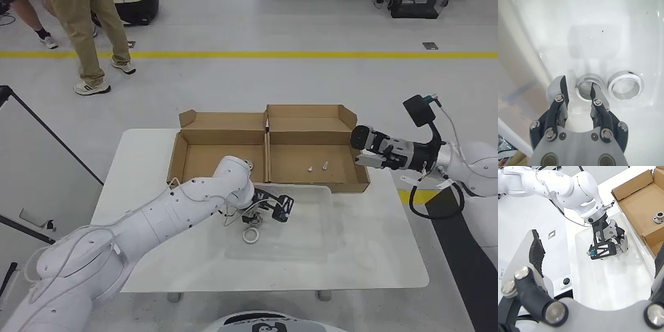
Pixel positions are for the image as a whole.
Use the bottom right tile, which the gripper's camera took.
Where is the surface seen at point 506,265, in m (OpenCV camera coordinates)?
(-0.242, 0.050, 0.512)

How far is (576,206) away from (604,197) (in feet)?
1.33

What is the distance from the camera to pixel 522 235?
7.709 feet

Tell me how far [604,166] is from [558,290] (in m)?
0.95

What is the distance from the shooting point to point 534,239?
11.3cm

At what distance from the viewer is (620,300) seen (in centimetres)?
40.7

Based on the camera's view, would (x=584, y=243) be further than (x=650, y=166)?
No

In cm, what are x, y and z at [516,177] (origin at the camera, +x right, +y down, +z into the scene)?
(-18.8, -20.6, 39.6)

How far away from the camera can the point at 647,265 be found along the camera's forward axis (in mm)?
402

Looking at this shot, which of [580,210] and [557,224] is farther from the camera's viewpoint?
[557,224]

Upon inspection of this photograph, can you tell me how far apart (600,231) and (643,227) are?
0.694 feet

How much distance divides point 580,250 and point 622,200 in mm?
319

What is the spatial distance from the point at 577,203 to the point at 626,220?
232 mm

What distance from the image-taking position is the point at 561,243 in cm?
175.4

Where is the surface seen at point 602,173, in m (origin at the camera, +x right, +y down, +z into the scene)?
(0.154, -0.613, 1.012)

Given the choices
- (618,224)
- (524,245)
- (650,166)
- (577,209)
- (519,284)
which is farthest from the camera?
(650,166)

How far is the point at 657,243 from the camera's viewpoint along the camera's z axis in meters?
0.41

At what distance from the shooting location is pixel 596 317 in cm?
6.2

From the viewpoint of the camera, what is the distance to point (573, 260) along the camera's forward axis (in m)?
0.59

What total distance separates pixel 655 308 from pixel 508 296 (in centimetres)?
7.7

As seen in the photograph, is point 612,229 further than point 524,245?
Yes

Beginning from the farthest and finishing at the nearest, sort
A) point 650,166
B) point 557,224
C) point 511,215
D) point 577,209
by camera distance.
point 511,215, point 557,224, point 650,166, point 577,209

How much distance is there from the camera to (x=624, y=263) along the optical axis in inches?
17.79
